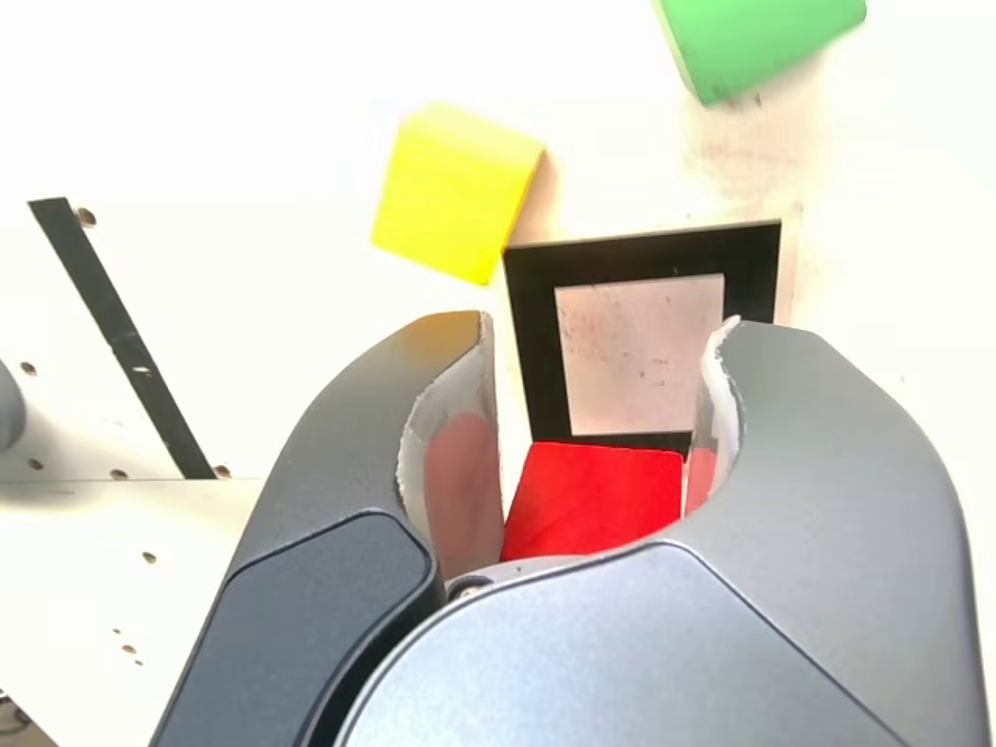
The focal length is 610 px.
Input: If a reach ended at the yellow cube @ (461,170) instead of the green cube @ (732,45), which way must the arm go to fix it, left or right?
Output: right
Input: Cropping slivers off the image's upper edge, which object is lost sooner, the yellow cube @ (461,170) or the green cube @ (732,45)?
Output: the green cube
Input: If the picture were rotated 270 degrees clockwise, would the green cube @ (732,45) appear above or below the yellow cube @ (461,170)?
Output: above
